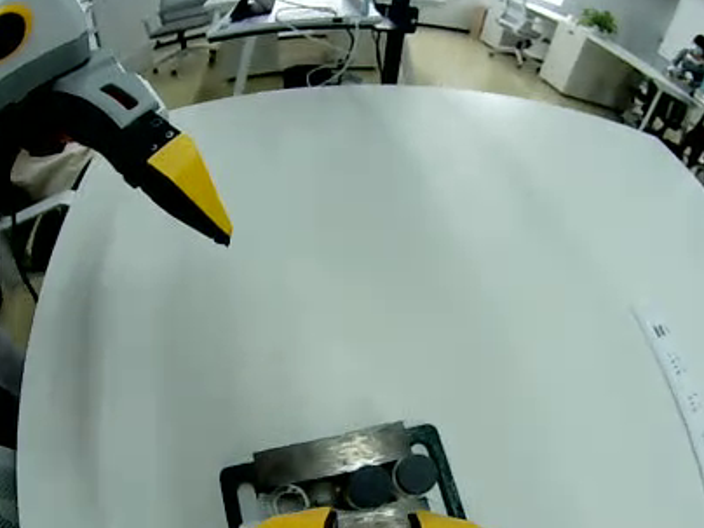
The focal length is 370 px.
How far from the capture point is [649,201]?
0.434 m

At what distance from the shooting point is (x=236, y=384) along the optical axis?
0.732 feet

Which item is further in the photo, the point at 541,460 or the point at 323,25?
the point at 323,25

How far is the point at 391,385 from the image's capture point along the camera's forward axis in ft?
0.748

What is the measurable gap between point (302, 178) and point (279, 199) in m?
0.038

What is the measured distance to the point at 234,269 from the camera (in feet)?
0.934

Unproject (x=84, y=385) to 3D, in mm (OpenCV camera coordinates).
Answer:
(-203, 80, 213)

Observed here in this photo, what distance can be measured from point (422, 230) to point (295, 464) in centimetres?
22.7

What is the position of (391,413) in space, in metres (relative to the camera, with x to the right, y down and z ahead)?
(0.025, 0.093, 0.216)

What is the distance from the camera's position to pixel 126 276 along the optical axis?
0.279 meters

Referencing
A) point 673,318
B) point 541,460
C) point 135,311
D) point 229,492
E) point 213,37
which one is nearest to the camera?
point 229,492

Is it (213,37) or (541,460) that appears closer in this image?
(541,460)

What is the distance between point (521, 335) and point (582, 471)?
0.115 meters

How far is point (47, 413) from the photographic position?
0.195 meters

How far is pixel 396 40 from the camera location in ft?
2.206

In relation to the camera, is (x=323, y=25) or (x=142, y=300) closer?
(x=142, y=300)

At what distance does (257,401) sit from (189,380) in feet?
0.168

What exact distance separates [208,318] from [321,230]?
0.120 m

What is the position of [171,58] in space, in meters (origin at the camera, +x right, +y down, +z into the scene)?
(-1.701, -2.071, 2.864)

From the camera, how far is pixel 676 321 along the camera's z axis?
286mm

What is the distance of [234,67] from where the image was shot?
2593 mm

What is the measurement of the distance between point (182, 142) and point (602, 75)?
352.5cm

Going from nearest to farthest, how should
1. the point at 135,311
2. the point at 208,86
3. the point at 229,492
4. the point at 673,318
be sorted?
the point at 229,492
the point at 135,311
the point at 673,318
the point at 208,86
